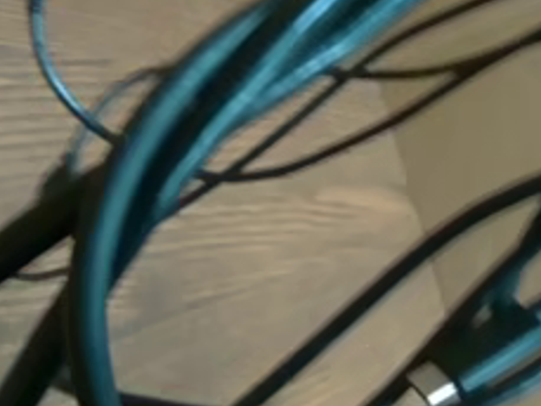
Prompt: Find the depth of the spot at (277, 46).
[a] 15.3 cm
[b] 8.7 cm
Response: b

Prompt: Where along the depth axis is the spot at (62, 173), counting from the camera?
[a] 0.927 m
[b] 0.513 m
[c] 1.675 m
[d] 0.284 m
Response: b

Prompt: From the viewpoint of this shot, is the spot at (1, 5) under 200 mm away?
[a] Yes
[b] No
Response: b

